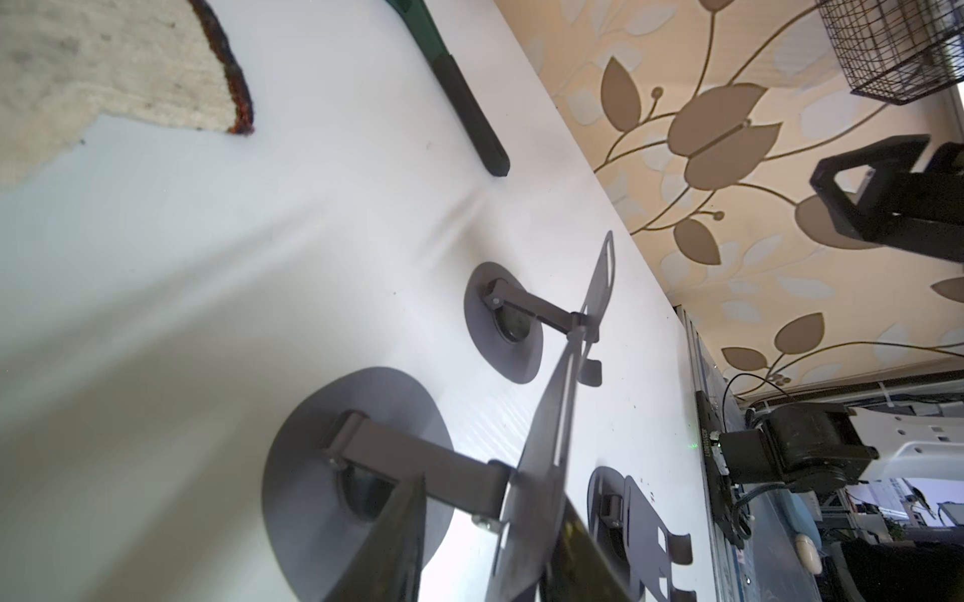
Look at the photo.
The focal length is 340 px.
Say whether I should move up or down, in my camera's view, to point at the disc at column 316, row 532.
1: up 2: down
2: down
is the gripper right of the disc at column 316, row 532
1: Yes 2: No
1: Yes
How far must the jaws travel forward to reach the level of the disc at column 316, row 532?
11 millimetres.
